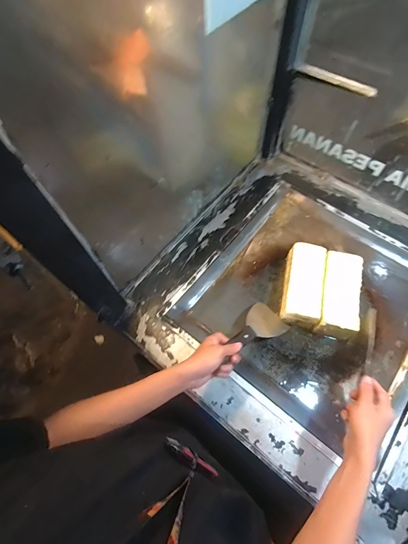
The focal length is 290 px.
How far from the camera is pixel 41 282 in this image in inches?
59.86

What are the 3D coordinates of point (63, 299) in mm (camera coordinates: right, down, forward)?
(-745, 143, 1549)

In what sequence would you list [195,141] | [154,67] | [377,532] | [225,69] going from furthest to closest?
1. [195,141]
2. [225,69]
3. [154,67]
4. [377,532]

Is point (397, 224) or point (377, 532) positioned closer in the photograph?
point (377, 532)

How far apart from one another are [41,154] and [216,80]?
92.7 centimetres

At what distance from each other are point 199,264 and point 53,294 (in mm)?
1118

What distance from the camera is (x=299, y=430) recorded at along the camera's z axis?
568 mm

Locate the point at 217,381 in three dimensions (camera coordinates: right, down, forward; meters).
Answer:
(0.027, 0.225, 0.605)

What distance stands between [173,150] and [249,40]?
0.497 meters

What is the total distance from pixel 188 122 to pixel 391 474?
131.1 centimetres

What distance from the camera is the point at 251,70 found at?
1.193 meters

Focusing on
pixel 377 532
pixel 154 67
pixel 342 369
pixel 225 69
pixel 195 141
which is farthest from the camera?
pixel 195 141

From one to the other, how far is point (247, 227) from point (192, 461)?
0.563 m

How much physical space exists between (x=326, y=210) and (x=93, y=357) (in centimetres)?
132.0

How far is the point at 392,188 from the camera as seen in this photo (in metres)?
0.774

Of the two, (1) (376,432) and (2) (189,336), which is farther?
(2) (189,336)

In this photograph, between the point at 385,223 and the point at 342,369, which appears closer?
the point at 342,369

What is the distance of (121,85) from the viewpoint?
917 mm

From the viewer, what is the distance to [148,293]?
71.1 centimetres

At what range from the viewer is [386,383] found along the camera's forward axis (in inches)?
24.06

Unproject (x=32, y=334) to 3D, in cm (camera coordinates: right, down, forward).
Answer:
(-85.0, 31.1, 145.1)

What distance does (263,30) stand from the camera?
109.5cm

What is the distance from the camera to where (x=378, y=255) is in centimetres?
75.7
